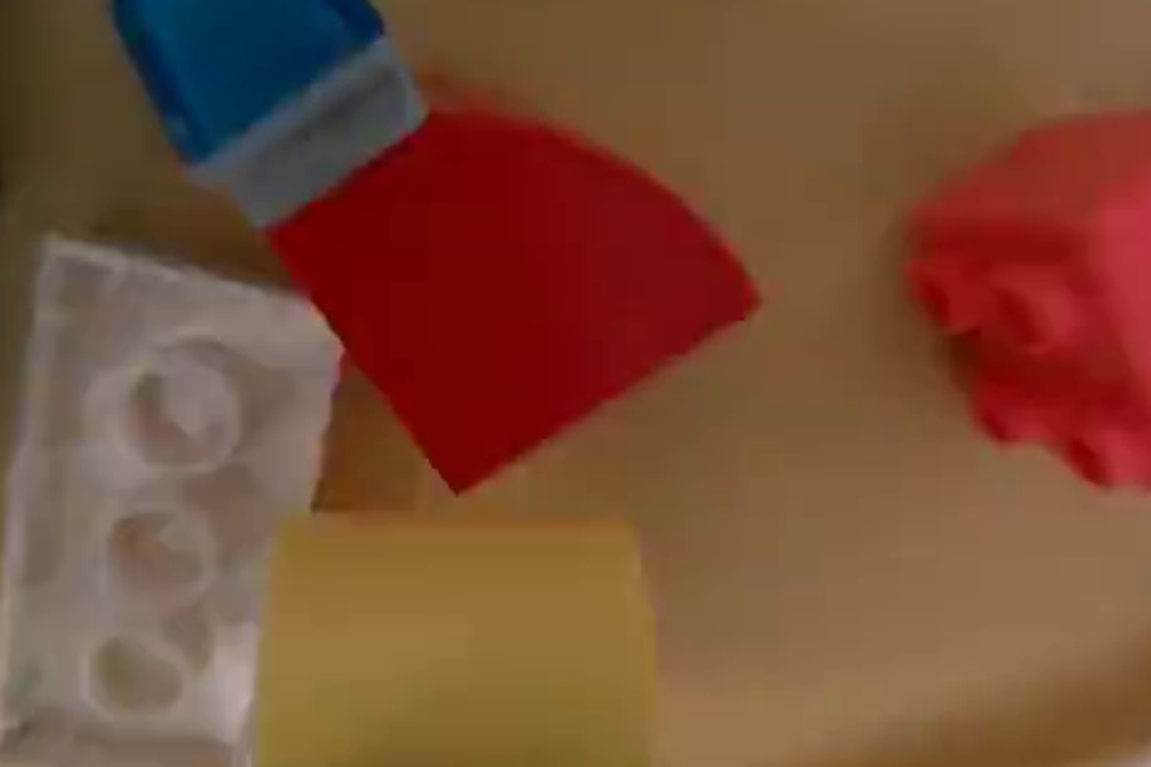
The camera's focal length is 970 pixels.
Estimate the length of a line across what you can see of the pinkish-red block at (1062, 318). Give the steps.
Real span: about 3.4 cm
Edge pixels: (1062, 124), (1062, 457)
Span in the image = 457 - 124 = 333 px
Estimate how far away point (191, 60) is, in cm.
5.8
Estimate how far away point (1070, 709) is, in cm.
12.3
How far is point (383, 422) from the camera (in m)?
0.110
